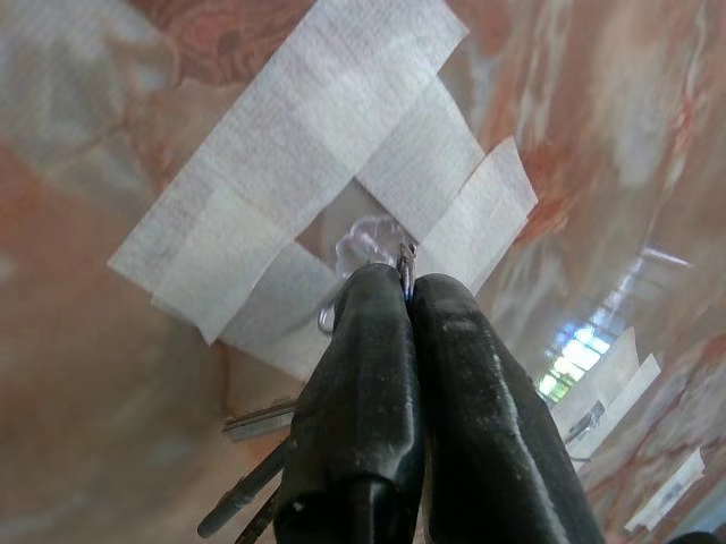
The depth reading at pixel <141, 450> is 13 centimetres.
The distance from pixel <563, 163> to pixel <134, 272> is 14 centimetres.
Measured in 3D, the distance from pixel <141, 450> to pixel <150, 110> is 9 centimetres.
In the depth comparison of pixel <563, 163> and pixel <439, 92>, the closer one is pixel <439, 92>.
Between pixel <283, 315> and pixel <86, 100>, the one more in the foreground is pixel <86, 100>.
